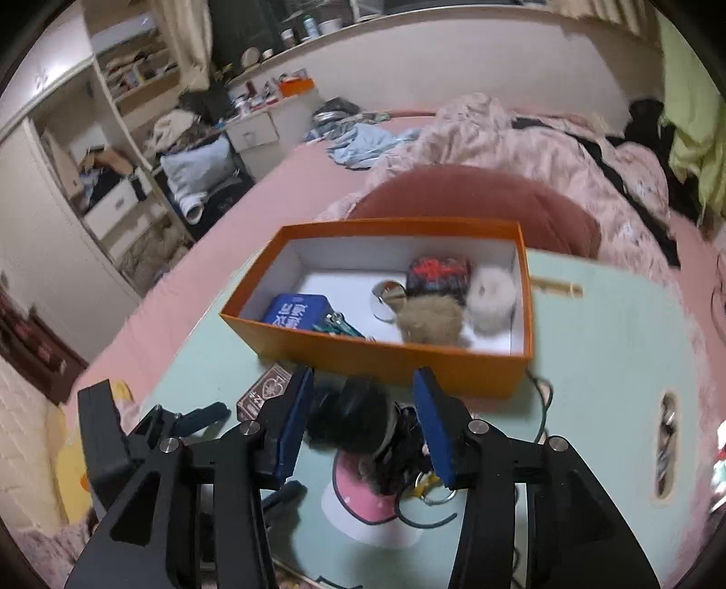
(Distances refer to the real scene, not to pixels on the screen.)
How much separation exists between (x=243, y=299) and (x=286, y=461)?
0.207 meters

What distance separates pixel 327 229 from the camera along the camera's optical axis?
0.269m

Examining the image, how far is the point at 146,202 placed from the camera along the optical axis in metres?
1.138

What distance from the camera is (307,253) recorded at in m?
0.304

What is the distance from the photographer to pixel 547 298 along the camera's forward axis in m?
0.217

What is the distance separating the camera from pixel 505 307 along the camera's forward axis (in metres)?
0.194

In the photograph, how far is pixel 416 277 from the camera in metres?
0.227

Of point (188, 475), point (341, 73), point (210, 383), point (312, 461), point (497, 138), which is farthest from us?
point (341, 73)

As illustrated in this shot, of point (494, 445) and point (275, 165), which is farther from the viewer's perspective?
point (275, 165)

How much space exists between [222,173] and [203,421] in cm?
141.0

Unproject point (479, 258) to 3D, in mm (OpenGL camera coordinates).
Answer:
(107, 42, -233)

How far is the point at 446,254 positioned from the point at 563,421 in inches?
6.92

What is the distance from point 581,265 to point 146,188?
1.763 metres

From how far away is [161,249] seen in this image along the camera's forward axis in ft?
4.155

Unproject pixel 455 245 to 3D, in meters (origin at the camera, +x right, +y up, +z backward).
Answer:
(0.084, 0.052, -0.235)

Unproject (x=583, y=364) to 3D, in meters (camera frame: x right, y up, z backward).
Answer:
(0.178, -0.048, -0.167)

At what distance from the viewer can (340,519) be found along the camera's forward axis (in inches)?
5.92

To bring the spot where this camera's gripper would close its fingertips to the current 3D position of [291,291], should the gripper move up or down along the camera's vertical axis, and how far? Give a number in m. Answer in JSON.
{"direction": "up", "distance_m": 0.052}

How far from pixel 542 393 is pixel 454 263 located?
132 mm

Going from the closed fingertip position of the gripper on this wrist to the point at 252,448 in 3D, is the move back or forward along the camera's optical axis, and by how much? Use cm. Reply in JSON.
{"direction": "back", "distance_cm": 6.3}

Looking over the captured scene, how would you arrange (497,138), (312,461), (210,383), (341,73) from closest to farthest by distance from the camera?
1. (312,461)
2. (210,383)
3. (497,138)
4. (341,73)

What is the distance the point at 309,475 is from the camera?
0.579 ft

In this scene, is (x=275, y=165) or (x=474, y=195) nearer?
(x=474, y=195)

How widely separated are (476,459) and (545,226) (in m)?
0.291

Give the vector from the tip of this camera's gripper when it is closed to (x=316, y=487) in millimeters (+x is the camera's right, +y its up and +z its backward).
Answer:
(-33, -95, -39)

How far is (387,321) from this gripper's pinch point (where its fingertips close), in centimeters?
11.3

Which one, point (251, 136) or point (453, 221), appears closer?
point (453, 221)
